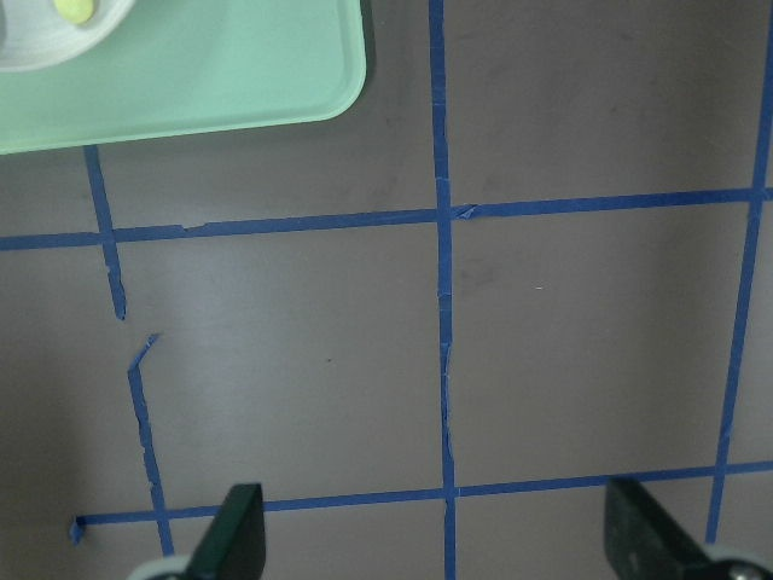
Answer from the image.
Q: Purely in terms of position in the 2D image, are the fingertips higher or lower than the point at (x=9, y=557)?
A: higher
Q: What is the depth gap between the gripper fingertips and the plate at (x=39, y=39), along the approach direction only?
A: 21.7 centimeters
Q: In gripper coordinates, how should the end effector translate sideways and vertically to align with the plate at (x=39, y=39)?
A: left: 23.9 centimeters and up: 19.9 centimeters
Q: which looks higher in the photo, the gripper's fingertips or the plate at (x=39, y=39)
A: the plate at (x=39, y=39)
